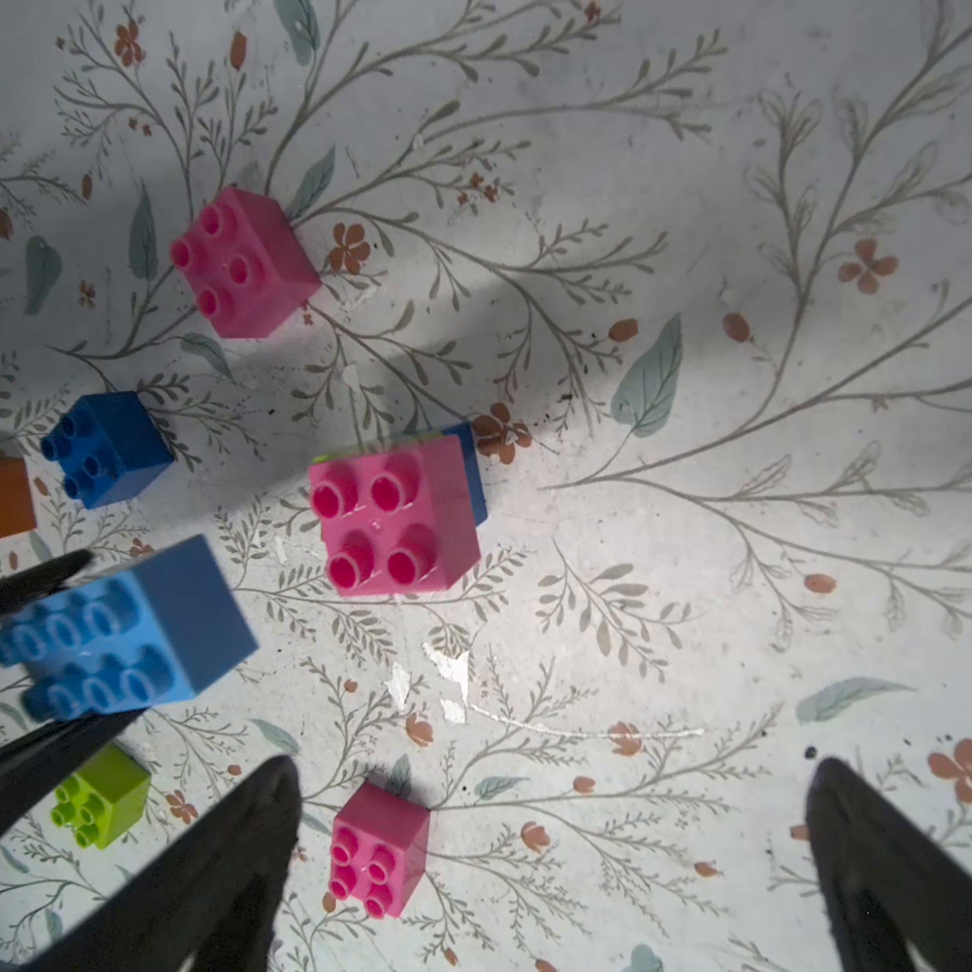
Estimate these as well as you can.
In a depth map where nearer surfaces are rendered brighter, which of the pink square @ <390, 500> or the lime green brick @ <99, 807> would appear brighter?
the pink square
From the camera's perspective, if the gripper moves sideways to knock the pink brick @ <245, 265> aside, is the gripper side closest to the pink brick @ <245, 265> its left or right?
left
Scrolling through this picture from its upper end, which of the lime green brick @ <99, 807> or the pink square do you come across first?
the pink square
Would sliding the lime green brick @ <99, 807> a little leftward in the image bring it nearer to the pink square?
no
If a robot sorting these two by position mixed up its rule and ordered them left-to-right instead of right-to-left, which comes first, the pink brick @ <245, 265> or the lime green brick @ <99, 807>?
the lime green brick
Moving your eyes upward from the bottom of the picture, which do you hit first: the lime green brick @ <99, 807> or the pink brick @ <245, 265>?
the lime green brick
